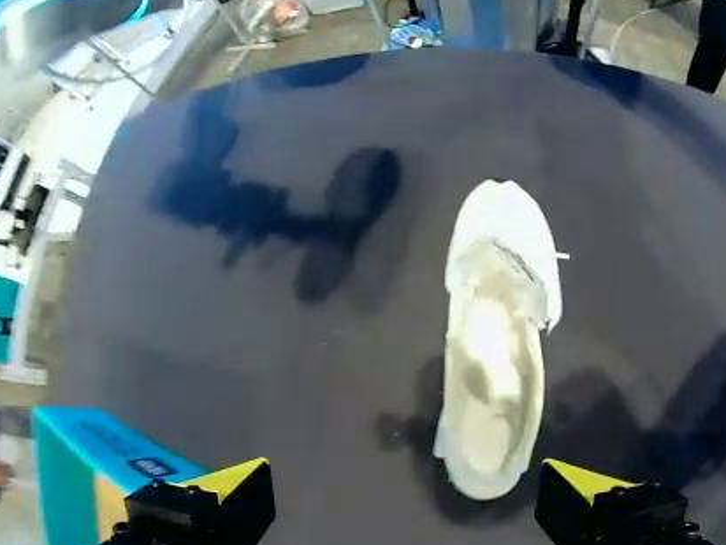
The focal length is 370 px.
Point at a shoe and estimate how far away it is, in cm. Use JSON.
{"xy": [491, 343], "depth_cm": 26.4}
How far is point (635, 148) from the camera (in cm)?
36.0
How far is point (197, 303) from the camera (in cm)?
44.5
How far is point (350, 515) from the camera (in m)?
0.358
